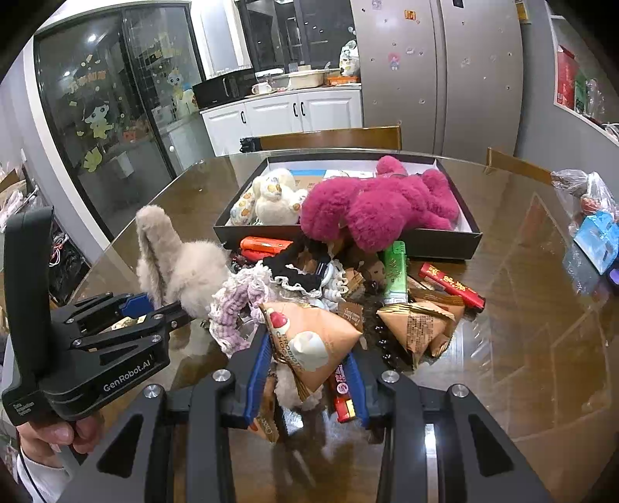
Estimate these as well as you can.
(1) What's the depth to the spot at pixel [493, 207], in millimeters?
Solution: 297 mm.
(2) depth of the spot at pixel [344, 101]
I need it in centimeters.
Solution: 131.8 cm.
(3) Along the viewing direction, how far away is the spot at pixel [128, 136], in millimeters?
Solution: 1134 mm.
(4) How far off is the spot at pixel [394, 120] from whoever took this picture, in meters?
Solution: 1.005 m.
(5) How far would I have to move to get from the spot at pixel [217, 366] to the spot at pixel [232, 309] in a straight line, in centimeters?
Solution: 10.4 cm.
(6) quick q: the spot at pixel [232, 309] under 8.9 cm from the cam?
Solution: No.
